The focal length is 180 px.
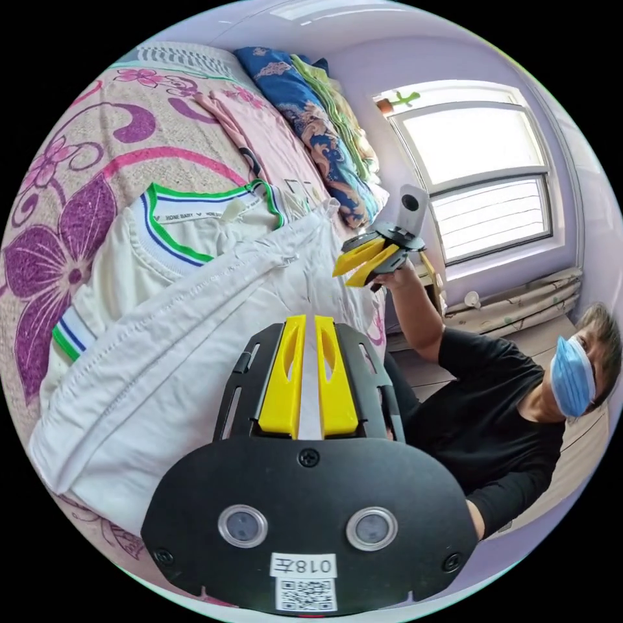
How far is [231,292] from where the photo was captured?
0.144m

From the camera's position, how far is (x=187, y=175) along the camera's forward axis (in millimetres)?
117

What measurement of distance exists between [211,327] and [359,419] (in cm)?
11.7

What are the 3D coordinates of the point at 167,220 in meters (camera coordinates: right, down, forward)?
(-0.113, -0.074, 0.101)

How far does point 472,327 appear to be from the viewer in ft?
3.692

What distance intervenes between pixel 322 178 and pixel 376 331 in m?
0.554

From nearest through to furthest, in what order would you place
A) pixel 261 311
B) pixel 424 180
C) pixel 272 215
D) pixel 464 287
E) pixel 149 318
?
pixel 149 318, pixel 261 311, pixel 272 215, pixel 424 180, pixel 464 287

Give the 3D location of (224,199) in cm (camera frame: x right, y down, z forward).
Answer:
(-9.6, -12.6, 15.8)

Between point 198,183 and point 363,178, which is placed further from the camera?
point 363,178

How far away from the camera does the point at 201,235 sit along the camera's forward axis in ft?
0.426

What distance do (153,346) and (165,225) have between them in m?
0.090

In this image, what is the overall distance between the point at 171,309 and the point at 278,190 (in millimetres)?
236

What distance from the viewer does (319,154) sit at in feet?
1.565

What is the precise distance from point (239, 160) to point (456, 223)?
1.754 metres

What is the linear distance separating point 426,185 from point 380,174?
340 millimetres

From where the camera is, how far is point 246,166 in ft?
0.655

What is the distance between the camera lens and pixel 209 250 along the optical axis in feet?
0.445

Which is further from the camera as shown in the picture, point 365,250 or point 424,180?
point 424,180

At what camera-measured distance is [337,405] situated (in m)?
0.068

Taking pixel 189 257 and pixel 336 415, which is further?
pixel 189 257

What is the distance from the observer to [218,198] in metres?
0.151

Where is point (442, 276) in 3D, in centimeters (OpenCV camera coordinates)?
(104.1, -33.0, 123.5)

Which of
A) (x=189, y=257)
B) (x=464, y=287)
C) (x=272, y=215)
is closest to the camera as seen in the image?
(x=189, y=257)
